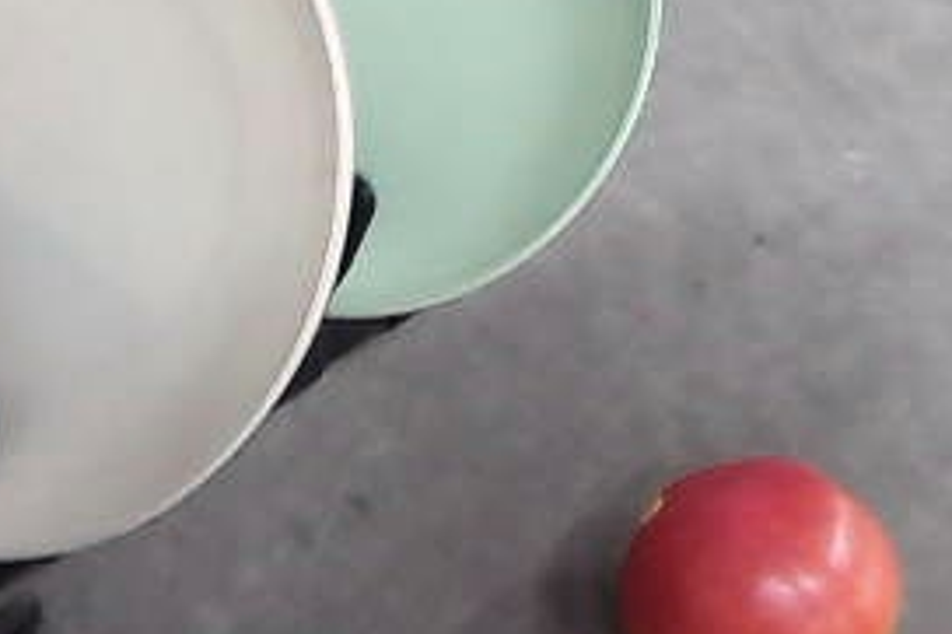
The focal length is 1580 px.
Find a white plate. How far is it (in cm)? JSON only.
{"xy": [15, 15], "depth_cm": 42.8}
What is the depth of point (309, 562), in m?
0.474
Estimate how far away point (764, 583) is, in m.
0.447
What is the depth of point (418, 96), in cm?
53.8
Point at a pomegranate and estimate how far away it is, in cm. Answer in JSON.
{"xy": [764, 590], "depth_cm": 44.6}
